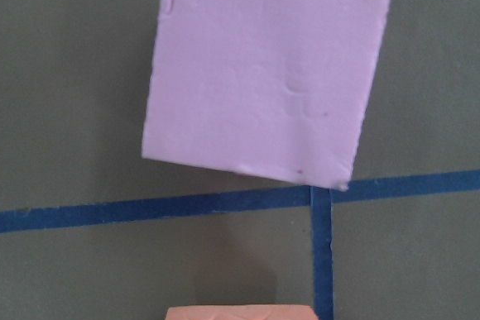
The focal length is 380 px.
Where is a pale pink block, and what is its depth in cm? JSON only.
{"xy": [266, 59], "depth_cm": 10.5}
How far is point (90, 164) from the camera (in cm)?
16.6
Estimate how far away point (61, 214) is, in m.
0.17
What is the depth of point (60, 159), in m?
0.17
